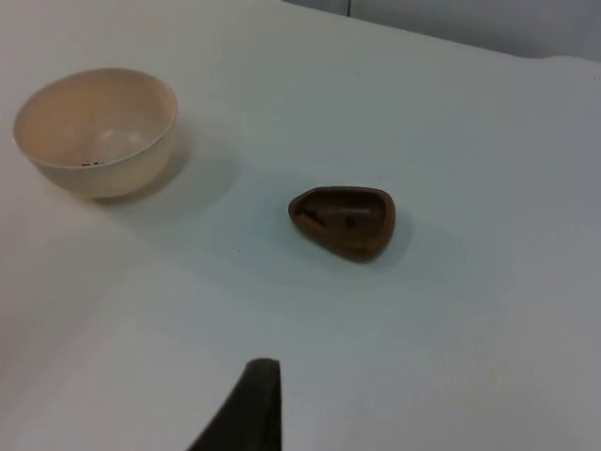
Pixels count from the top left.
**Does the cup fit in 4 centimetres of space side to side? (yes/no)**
no

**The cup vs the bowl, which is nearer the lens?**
cup

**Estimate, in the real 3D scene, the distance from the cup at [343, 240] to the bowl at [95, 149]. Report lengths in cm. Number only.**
28.3

